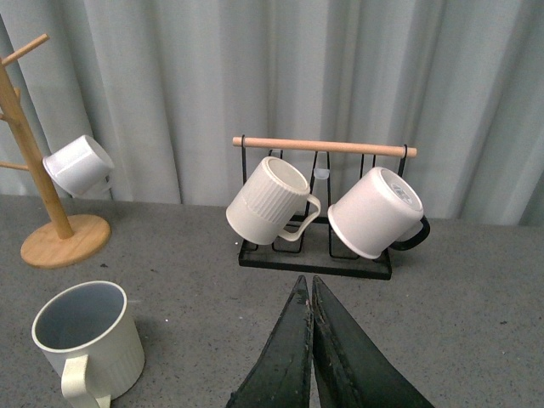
Q: With the spot at (354, 229) as zero, what's the depth of the spot at (319, 119)? Tell me briefly.
A: Looks like 12.5cm.
Q: How far away does the spot at (150, 141) sit from the point where this was shot? Tell me briefly.
A: 59.0cm from the camera.
Q: Along the viewing direction, how far away is the spot at (126, 87)? Tell me briefly.
A: About 53.0cm from the camera.
